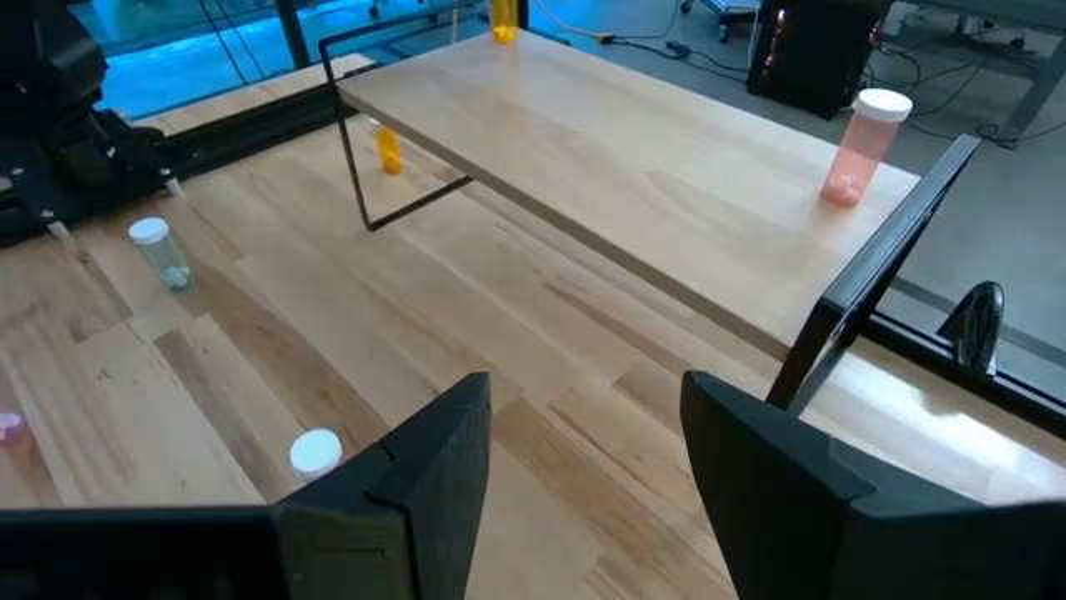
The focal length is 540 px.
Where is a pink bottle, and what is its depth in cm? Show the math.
Pixel: (883, 107)
Edges: (843, 135), (882, 157)
Size in pixels = √((882 − 843)² + (157 − 135)²) = 45 px
Real size ≈ 2.5 cm
Distance = focal length × real size / size in pixels = 540 × 2.5 / 45 = 30.0 cm
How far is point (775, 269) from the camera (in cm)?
28.1
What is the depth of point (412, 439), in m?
0.075
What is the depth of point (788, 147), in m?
0.372
